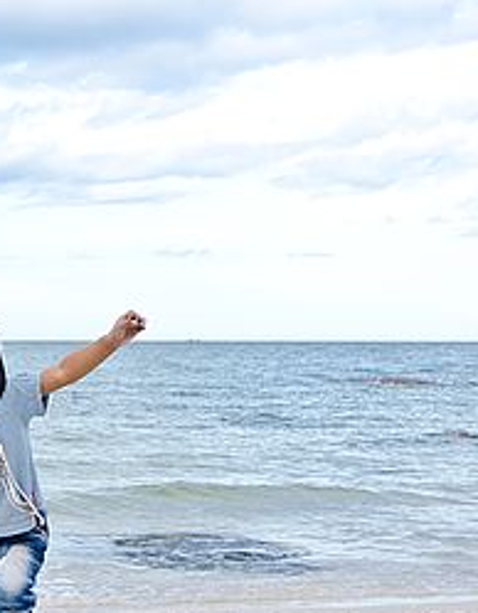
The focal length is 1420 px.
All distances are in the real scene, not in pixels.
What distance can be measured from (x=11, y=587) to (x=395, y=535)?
876 cm

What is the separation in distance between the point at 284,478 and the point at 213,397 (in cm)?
2309

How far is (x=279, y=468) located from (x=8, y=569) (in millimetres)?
15137

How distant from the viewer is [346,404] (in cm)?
3965

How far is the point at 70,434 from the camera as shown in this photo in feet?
83.6

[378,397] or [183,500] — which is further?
[378,397]

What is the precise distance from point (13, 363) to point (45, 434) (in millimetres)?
51639

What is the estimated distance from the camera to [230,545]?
1297 cm

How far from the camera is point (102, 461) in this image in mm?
20867

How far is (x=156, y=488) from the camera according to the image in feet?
56.0

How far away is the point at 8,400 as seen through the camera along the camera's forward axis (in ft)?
18.0

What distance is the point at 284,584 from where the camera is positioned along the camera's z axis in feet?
35.8

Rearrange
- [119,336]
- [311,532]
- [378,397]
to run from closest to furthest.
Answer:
[119,336], [311,532], [378,397]

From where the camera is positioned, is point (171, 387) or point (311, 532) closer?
point (311, 532)

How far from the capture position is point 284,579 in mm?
11139

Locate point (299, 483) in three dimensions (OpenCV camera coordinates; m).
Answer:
(0.75, 2.24, 18.34)

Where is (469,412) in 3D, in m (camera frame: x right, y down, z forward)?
(5.94, 2.73, 37.85)

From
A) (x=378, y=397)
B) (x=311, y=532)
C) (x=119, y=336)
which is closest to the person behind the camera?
(x=119, y=336)

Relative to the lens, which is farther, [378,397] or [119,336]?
[378,397]

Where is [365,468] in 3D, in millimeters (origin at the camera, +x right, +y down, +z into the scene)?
(1814, 2339, 20985)

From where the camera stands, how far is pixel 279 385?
5143cm

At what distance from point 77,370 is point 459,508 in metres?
11.8

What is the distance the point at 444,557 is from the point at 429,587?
5.14 feet
